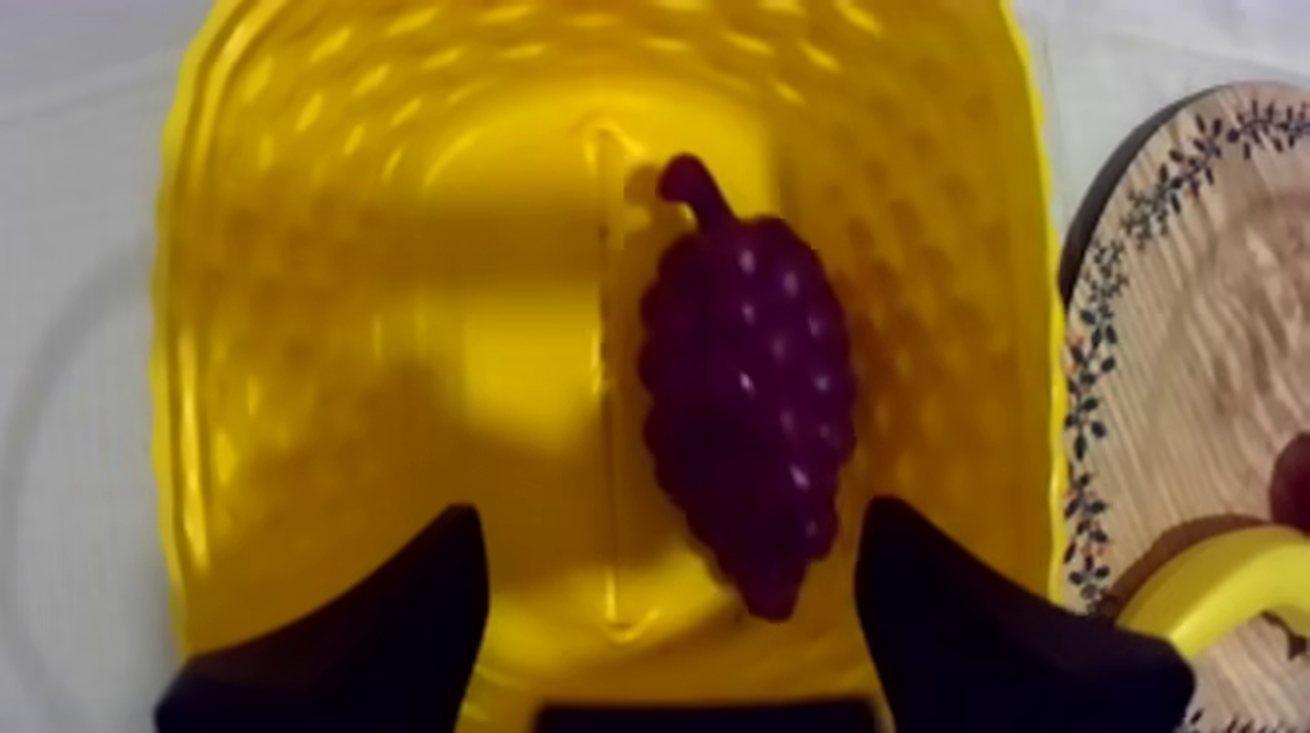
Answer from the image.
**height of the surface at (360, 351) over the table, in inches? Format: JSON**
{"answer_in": 1.1}

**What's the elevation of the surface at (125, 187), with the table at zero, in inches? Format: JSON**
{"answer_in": 0.0}

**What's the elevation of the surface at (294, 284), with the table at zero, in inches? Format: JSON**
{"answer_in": 2.3}

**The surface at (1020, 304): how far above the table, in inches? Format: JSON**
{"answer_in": 4.1}

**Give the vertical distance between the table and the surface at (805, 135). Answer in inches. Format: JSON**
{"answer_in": 0.6}

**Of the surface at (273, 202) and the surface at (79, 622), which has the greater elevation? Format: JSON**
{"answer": "surface at (273, 202)"}

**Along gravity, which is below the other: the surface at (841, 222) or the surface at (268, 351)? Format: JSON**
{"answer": "surface at (841, 222)"}

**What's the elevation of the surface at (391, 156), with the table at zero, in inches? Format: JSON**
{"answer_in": 0.9}

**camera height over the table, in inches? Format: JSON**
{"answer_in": 9.9}

